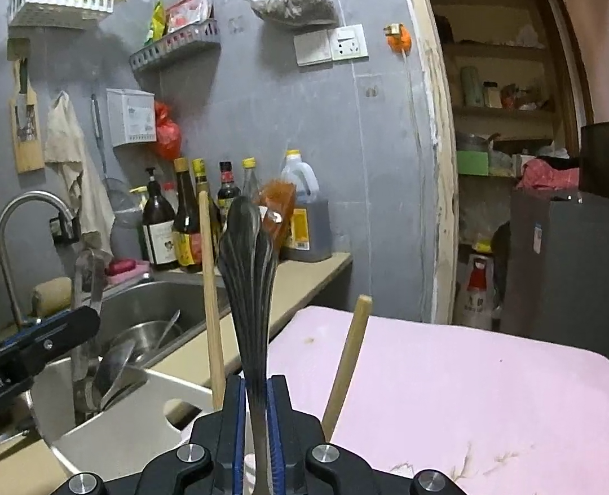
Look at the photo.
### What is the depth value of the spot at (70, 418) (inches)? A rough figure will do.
Depth: 5 inches.

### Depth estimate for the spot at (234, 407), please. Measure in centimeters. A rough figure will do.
The camera is 9 centimeters from the spot at (234, 407).

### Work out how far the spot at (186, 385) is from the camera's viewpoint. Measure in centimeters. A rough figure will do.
Around 16 centimeters.

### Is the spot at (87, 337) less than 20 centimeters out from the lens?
Yes.

